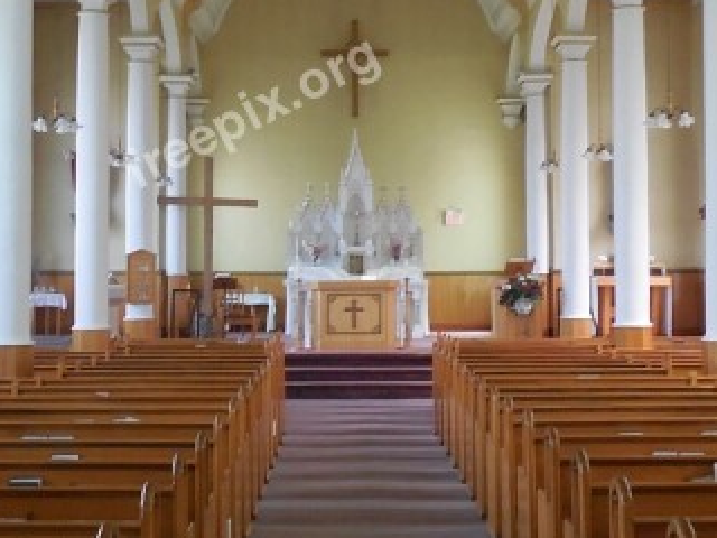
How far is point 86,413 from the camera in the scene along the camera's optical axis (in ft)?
25.2

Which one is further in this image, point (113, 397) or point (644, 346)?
point (644, 346)

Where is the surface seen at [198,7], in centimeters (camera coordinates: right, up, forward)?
(-262, 427, 2206)

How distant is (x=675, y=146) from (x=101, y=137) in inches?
452

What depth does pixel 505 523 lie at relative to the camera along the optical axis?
770 centimetres

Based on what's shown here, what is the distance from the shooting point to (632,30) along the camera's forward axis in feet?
47.4

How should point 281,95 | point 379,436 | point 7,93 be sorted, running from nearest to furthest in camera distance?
point 7,93, point 379,436, point 281,95

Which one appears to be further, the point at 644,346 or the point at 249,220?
the point at 249,220

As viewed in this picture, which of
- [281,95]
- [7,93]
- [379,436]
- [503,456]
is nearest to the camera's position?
[503,456]

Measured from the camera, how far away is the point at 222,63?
24507 millimetres

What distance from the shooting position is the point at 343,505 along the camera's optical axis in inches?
369

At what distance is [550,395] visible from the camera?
333 inches

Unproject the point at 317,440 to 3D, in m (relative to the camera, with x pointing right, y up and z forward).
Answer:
(-0.39, -1.59, 12.83)

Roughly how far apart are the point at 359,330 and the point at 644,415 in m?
11.8

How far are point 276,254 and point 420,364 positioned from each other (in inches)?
276

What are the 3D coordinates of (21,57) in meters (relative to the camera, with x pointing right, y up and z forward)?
(-2.81, 1.76, 11.19)

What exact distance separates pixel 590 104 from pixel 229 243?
6832mm

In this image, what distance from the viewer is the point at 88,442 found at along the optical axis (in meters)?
6.37

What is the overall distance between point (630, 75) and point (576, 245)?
362 cm

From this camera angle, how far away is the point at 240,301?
2299 centimetres

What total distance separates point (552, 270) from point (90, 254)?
8.71 metres

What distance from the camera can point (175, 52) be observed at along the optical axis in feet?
69.1

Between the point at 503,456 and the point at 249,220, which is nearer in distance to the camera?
the point at 503,456
